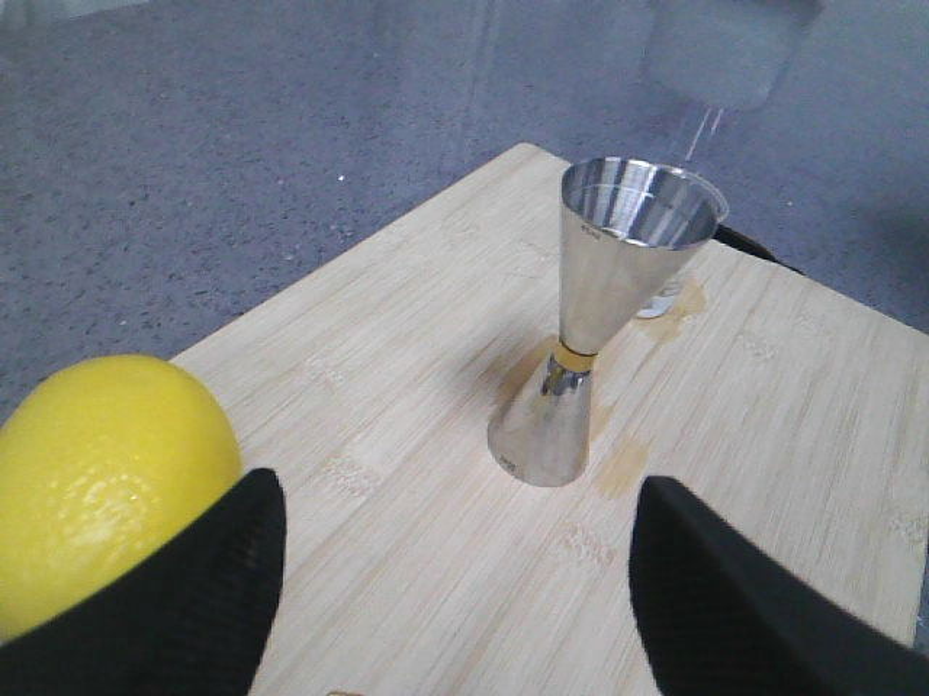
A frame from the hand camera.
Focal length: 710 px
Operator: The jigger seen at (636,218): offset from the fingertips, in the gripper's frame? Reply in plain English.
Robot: It's 5.7 cm right, 2.2 cm up and 12.8 cm forward in the gripper's frame.
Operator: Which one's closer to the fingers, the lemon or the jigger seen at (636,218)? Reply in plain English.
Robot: Go with the lemon.
